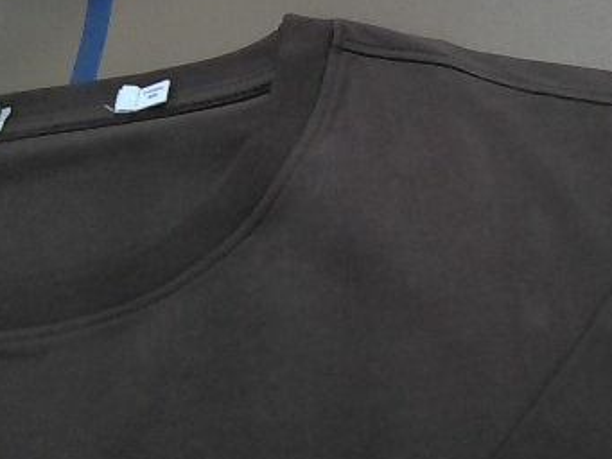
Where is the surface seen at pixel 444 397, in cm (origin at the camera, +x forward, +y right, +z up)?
(22.2, 3.7, -4.5)

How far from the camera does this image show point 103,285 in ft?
0.867

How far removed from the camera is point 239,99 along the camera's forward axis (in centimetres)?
29.3

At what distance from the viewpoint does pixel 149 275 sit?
0.262 meters

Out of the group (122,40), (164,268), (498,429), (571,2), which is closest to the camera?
(498,429)

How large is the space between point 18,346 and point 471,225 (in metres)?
0.139

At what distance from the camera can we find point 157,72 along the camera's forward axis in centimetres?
30.8

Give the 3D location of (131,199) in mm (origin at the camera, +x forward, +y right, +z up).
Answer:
(279, -56, 10)

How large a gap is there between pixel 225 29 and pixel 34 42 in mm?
75

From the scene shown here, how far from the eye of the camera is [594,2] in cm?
28.3

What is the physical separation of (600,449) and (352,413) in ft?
0.212

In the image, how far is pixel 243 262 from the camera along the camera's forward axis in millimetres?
257

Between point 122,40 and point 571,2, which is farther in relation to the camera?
point 122,40

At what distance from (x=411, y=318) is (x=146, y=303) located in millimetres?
81

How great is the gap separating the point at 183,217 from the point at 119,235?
21mm

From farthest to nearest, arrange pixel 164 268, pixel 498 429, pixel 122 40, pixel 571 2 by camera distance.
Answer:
pixel 122 40, pixel 571 2, pixel 164 268, pixel 498 429

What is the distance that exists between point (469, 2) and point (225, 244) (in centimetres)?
12.6

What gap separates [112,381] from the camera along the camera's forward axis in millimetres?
247

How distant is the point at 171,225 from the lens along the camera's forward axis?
0.271 m

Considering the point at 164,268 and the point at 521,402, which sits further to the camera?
the point at 164,268

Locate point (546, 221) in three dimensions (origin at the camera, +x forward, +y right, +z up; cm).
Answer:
(24.1, 7.1, 0.2)

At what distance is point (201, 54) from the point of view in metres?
0.309

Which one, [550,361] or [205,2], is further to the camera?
[205,2]
